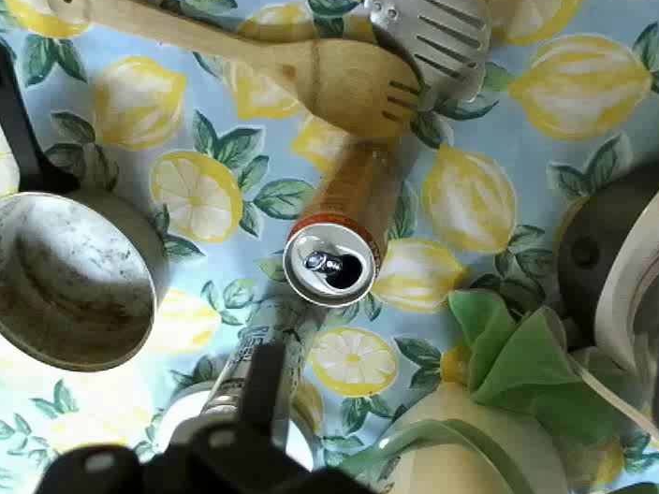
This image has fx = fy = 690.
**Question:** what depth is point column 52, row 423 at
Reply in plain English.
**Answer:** Point column 52, row 423 is at a depth of 70.2cm.

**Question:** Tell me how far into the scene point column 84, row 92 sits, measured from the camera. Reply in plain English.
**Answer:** The camera depth at point column 84, row 92 is 54.2cm.

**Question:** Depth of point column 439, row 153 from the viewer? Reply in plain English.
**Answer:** Measured from the camera, point column 439, row 153 is 51.1cm away.

